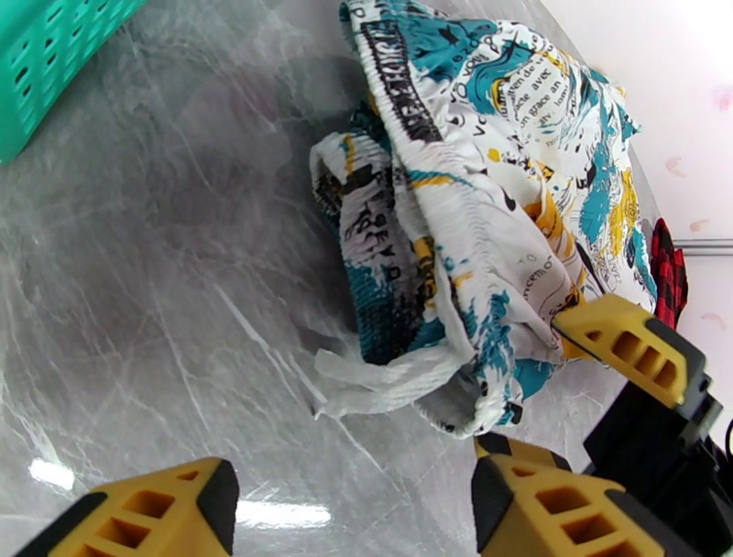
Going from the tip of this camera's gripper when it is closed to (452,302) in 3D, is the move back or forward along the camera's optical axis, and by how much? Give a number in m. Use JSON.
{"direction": "forward", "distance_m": 0.037}

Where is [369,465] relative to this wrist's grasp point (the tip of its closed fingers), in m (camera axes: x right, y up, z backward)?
(0.003, -0.039, -0.084)

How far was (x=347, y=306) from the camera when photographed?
0.543 feet

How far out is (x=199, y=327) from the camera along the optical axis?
5.10 inches

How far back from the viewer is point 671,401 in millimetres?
102

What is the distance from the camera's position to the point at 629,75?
1.120 ft

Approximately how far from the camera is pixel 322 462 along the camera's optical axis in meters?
0.160

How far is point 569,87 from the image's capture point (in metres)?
0.179

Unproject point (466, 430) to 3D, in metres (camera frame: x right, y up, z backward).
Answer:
(0.041, -0.055, -0.136)

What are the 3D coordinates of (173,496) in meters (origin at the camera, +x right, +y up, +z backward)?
(-0.040, -0.045, -0.066)

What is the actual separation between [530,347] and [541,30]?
0.335 meters

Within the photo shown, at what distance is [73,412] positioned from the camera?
100 mm

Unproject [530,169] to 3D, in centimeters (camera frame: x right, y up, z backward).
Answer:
(8.8, 6.0, -17.5)

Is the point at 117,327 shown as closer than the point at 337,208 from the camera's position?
Yes

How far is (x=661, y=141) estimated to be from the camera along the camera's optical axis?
422 millimetres

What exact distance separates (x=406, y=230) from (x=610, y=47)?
44.5 centimetres

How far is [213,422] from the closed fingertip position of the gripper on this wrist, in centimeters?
7.1

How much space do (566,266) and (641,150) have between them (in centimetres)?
50.6

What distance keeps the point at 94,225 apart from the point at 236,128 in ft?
0.214

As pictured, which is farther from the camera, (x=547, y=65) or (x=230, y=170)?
(x=547, y=65)

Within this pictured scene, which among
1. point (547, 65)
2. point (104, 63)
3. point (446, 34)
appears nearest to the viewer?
point (104, 63)

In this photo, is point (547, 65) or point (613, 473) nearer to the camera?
point (613, 473)

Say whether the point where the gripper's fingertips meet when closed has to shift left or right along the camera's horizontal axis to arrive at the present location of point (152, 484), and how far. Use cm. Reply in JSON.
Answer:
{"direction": "left", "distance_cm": 4.9}

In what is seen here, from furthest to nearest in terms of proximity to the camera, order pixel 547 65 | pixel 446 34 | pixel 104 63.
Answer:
pixel 547 65, pixel 446 34, pixel 104 63

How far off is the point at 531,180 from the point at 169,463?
0.206m

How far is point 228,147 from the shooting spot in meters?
0.133

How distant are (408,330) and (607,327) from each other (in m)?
0.078
